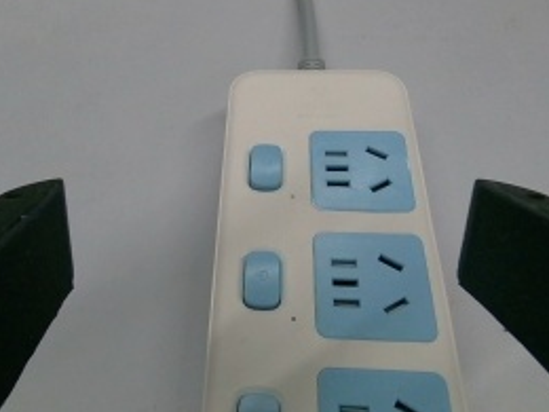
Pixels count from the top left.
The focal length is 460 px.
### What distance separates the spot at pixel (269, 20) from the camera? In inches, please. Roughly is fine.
10

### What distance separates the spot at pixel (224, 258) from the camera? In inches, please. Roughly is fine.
6

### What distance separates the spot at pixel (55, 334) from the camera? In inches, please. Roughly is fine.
6

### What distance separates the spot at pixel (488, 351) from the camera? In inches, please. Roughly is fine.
6

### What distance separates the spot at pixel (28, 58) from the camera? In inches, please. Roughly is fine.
9

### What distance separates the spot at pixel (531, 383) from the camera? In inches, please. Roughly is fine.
6

